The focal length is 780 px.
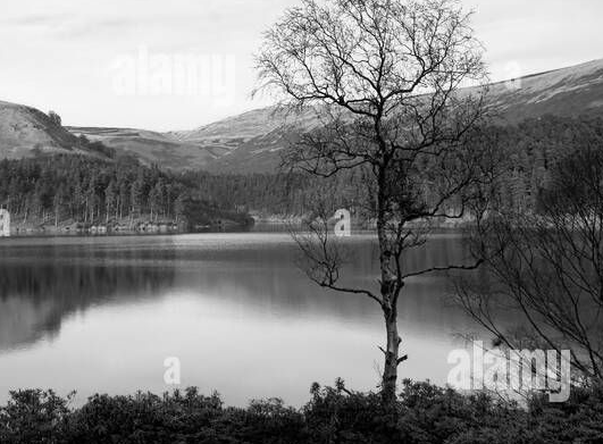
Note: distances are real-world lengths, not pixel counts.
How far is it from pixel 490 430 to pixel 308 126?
1075 centimetres

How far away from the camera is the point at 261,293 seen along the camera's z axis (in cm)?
6042

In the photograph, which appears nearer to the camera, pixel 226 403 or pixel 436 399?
pixel 436 399

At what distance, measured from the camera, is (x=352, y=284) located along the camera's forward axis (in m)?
58.4

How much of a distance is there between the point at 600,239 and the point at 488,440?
18526 mm

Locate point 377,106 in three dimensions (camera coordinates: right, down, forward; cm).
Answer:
(203, -324, 2184)

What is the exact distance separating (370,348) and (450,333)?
16.5ft

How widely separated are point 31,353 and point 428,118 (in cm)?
2410

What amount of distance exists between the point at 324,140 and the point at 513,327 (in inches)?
864

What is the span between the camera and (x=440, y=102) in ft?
71.9

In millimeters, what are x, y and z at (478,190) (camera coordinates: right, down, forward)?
(4790, -971, 22721)

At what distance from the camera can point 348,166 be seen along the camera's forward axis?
22.5 m

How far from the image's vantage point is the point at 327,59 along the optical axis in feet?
70.7

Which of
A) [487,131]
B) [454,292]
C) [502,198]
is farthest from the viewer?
[454,292]

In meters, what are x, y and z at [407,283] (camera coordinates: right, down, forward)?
(8.09, 4.66, 65.49)

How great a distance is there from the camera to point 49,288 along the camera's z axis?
6261 cm

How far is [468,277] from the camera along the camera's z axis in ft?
195

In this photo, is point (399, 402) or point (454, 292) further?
point (454, 292)

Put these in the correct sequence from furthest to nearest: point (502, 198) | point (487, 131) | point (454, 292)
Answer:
1. point (454, 292)
2. point (502, 198)
3. point (487, 131)

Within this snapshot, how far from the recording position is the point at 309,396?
29.3m

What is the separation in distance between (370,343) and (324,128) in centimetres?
2020

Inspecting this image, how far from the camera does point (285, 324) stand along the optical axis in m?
46.7

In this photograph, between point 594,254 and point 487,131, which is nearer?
point 487,131
